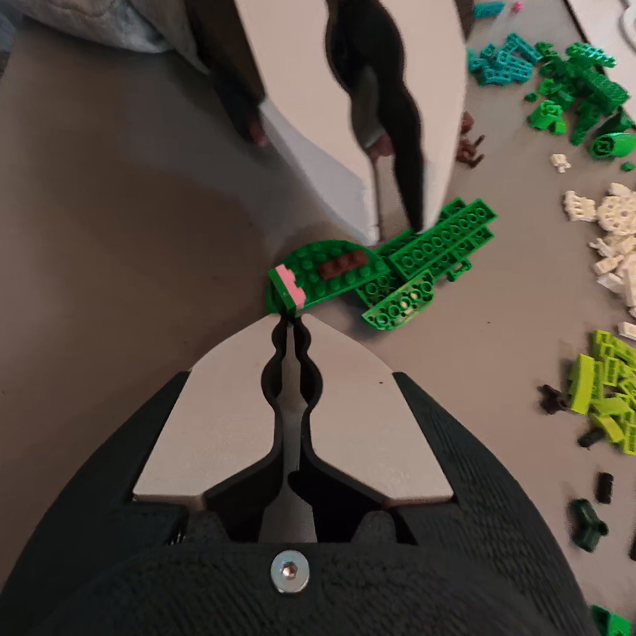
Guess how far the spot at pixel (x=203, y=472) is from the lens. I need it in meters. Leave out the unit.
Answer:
0.065
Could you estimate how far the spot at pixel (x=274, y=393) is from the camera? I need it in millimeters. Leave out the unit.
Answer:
103
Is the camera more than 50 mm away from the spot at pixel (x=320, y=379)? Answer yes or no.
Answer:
Yes
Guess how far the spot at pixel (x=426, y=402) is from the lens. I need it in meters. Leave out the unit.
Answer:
0.087
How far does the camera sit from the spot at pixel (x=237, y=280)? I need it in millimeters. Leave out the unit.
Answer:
169
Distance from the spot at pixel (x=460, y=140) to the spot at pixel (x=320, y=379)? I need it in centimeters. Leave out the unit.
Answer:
22.8
